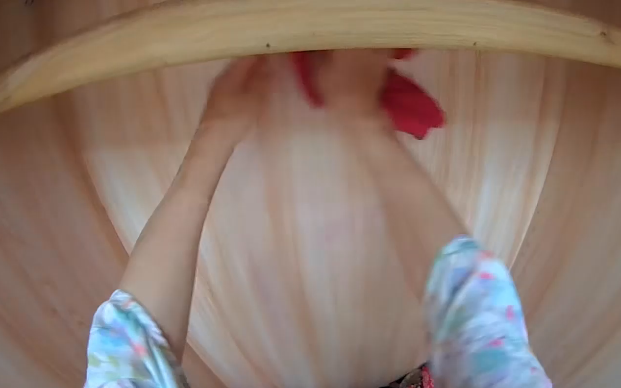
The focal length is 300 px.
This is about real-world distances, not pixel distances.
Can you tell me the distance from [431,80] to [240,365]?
881mm

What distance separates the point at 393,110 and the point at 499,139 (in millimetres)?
218

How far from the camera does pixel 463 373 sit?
0.168 m

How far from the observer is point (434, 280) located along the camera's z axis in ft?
0.749

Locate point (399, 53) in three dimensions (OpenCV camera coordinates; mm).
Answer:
(108, -170, 328)

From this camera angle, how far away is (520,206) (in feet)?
1.620

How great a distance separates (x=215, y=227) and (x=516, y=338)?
454 millimetres

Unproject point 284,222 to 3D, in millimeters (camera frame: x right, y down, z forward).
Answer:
(-41, 47, 490)

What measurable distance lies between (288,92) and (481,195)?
0.375 m

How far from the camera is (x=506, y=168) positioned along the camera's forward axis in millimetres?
446

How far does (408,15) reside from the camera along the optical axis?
0.110 meters

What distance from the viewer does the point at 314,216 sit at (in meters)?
0.485

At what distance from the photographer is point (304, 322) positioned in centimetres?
66.0

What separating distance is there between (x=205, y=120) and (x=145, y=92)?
180 mm

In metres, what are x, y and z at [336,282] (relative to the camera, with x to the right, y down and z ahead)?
(0.050, 0.176, 0.581)

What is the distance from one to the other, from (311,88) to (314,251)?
0.297 meters

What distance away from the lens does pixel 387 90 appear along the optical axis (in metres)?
0.346

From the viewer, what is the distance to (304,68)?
1.083 ft
